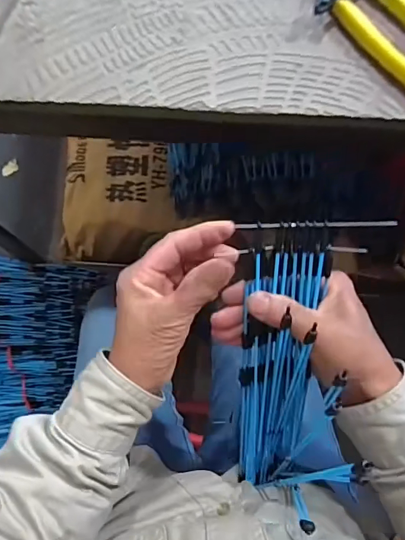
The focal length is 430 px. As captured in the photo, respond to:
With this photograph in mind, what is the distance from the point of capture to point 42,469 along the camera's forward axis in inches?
10.25

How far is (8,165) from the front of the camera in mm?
1137

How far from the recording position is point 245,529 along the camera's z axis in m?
0.227

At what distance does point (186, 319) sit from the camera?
0.274 metres

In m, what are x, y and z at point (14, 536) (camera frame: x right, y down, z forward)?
(-0.121, 0.171, 0.244)

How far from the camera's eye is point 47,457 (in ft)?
0.871

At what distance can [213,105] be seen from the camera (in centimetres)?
35.1

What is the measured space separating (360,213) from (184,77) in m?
0.578

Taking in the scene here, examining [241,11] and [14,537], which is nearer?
[14,537]

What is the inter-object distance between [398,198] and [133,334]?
696 millimetres

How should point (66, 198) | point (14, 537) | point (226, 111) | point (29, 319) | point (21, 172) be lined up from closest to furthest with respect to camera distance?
1. point (14, 537)
2. point (226, 111)
3. point (29, 319)
4. point (66, 198)
5. point (21, 172)

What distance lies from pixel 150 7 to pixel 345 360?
1.005 ft

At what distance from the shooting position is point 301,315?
293 millimetres

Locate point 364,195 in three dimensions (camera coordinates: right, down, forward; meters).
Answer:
(0.298, -0.128, 0.827)

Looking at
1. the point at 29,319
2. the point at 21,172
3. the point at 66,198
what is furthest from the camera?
the point at 21,172

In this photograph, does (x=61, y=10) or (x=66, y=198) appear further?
(x=66, y=198)

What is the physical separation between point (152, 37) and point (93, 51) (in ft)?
0.152

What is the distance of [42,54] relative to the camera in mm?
359

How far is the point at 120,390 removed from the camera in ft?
0.900

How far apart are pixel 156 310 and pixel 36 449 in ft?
0.412

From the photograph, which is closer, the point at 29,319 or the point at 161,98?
the point at 161,98

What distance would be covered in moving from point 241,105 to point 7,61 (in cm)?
18.1

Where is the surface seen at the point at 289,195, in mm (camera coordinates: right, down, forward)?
(139, -112, 721)
